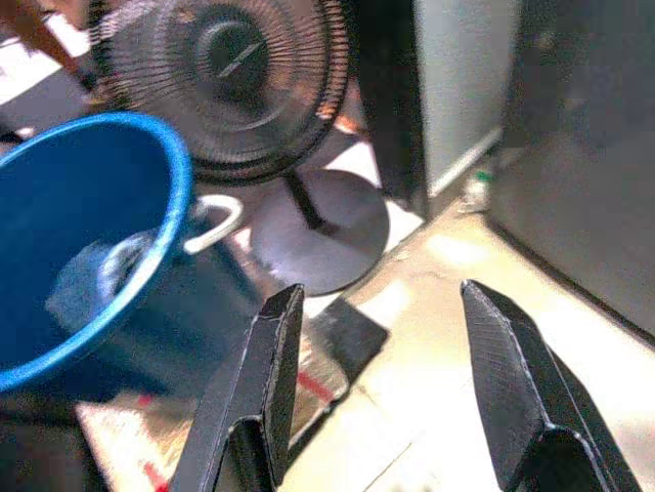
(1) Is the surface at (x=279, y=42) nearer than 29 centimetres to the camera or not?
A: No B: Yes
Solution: A: No
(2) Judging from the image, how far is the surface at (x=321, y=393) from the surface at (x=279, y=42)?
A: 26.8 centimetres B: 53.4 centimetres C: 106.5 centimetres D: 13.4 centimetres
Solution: B: 53.4 centimetres
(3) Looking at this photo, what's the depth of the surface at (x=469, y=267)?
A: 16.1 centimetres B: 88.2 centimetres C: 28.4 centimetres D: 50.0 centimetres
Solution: B: 88.2 centimetres
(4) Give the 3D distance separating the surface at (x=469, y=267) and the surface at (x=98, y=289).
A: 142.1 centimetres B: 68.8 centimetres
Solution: B: 68.8 centimetres
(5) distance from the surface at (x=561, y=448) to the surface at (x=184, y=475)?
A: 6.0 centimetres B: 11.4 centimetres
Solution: A: 6.0 centimetres
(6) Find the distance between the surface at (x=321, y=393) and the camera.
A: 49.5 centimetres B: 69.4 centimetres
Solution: B: 69.4 centimetres
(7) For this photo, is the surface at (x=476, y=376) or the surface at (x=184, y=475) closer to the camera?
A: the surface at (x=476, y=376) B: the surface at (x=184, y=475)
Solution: B: the surface at (x=184, y=475)
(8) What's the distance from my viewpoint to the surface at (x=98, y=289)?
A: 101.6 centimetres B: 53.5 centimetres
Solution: B: 53.5 centimetres
